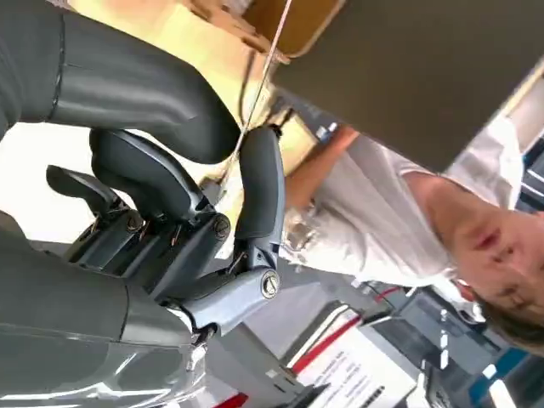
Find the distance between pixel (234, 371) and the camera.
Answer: 1359 millimeters
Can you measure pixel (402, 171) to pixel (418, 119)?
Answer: 376 millimeters
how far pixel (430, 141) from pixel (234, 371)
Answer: 1273 millimeters
